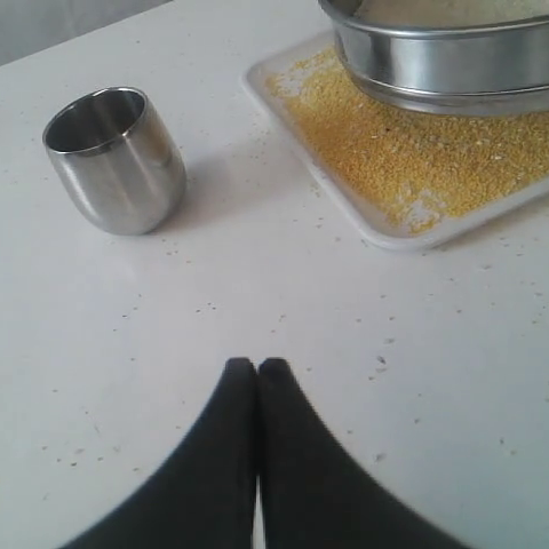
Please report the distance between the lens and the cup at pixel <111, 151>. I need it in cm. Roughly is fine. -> 32 cm.
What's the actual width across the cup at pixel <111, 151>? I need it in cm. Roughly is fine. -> Somewhere near 7 cm.
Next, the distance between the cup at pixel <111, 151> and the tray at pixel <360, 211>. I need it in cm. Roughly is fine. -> approx 15 cm
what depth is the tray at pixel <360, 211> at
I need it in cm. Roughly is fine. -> That's 33 cm.
